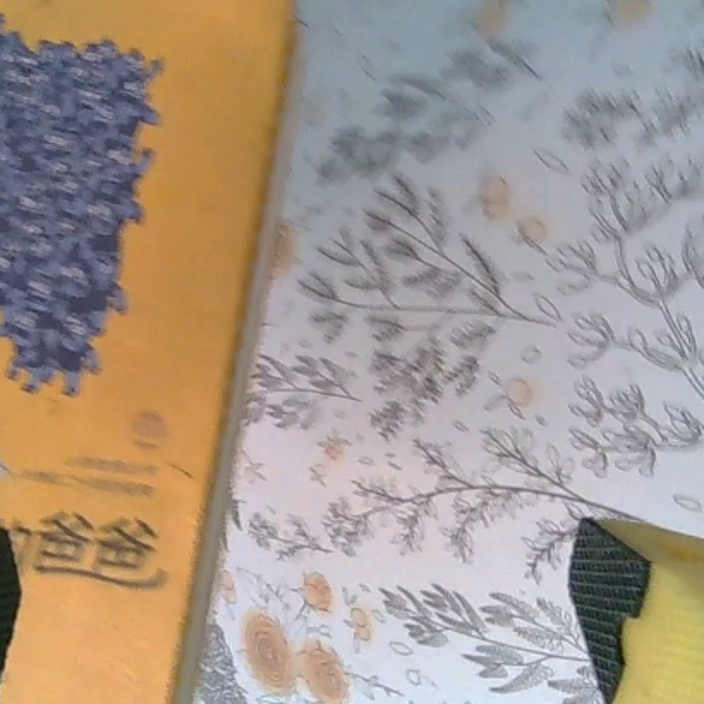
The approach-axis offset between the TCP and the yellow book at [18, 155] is 92 millimetres.
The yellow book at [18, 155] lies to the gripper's left.
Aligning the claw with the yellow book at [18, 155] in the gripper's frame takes 65 millimetres to the left and 36 millimetres up.
